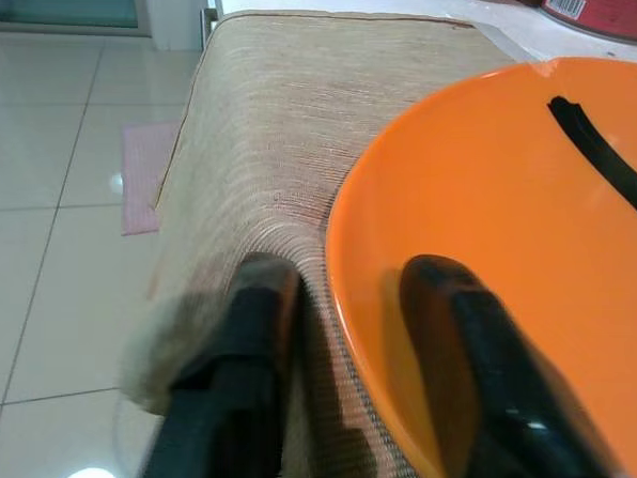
(1) How far off is point <381, 471> from whoever took this picture? (Unit: centimeters)
Solution: 8.1
(2) What's nearer the camera in this picture, point <262, 222> or point <78, 399>?
Solution: point <262, 222>
(3) Estimate the camera's range to point <347, 387>. (Unit: centimeters)
Solution: 8.9
(4) Which is at less depth: point <599, 13> or point <295, 31>?
Solution: point <295, 31>
(5) Measure how far point <262, 222> and point <78, 399> are from each other. (Unit: centimeters)
Solution: 87.3
(6) Between point <215, 62> and point <599, 13>, how far is it? (Unit: centimeters)
Solution: 28.7
